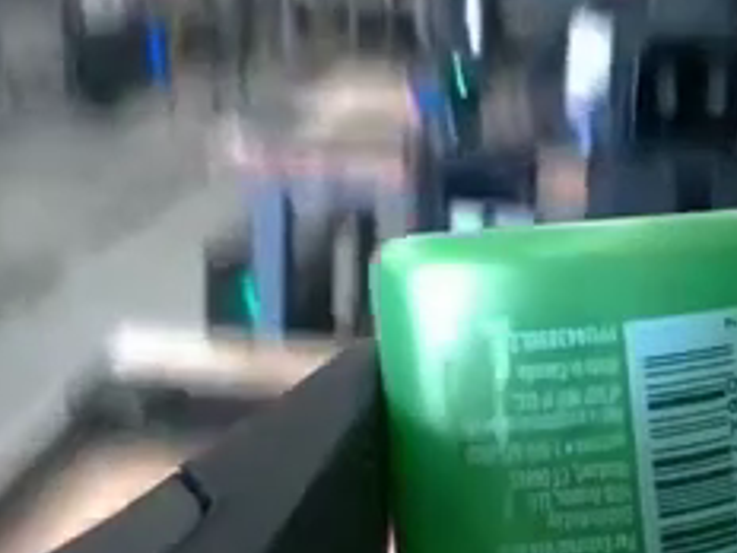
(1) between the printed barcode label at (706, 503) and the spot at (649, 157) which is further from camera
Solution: The spot at (649, 157).
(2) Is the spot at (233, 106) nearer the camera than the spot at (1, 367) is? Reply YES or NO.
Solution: NO.
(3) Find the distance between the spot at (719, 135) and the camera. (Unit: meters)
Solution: 0.358m.
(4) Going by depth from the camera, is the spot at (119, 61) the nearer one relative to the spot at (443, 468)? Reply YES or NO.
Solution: NO.
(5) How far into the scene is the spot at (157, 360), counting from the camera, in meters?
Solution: 0.815m.
